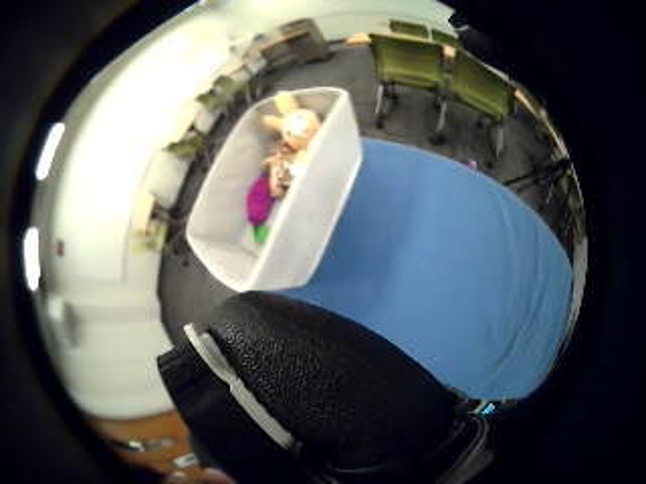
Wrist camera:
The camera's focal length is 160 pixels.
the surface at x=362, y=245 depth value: 0.291 meters.
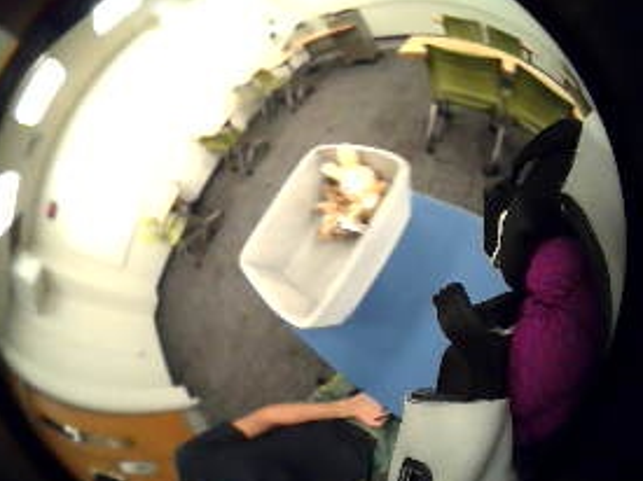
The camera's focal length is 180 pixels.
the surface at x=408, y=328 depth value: 0.361 meters.
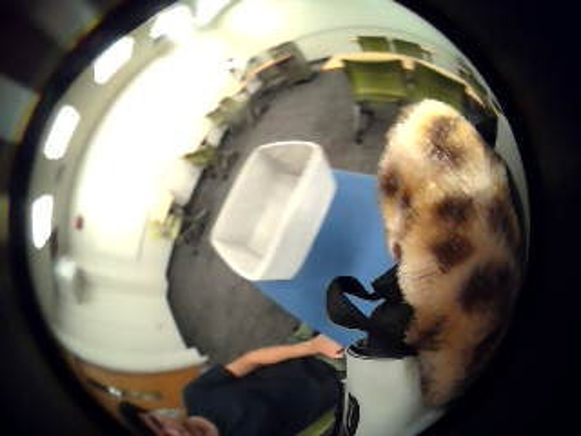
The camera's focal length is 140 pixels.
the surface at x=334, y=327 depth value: 0.254 meters.
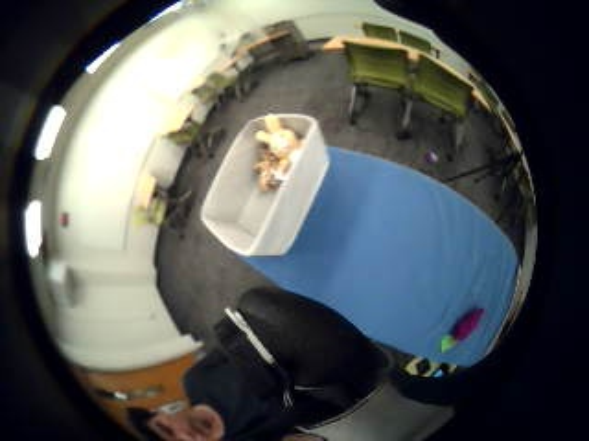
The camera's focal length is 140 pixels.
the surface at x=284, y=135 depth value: 0.388 meters.
